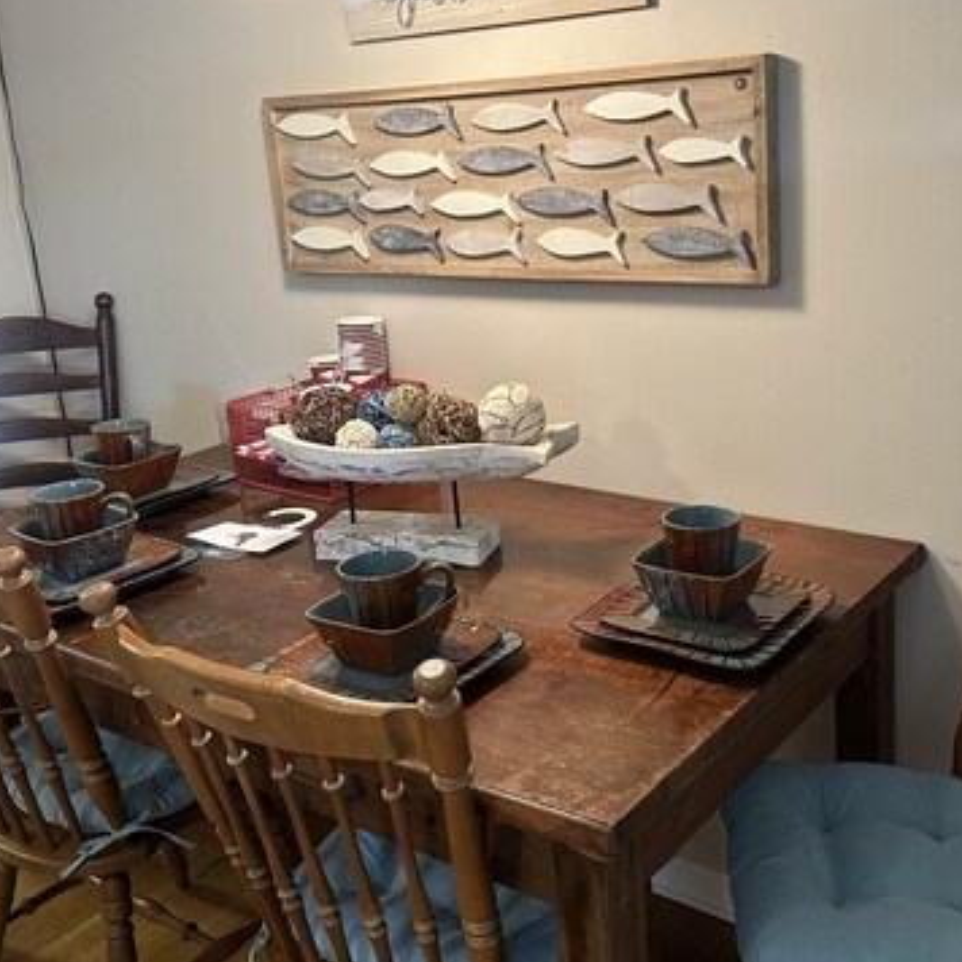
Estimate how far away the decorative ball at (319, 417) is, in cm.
178.1
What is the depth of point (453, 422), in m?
1.680
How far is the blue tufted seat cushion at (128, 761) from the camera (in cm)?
176.2
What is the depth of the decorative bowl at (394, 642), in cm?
134.1
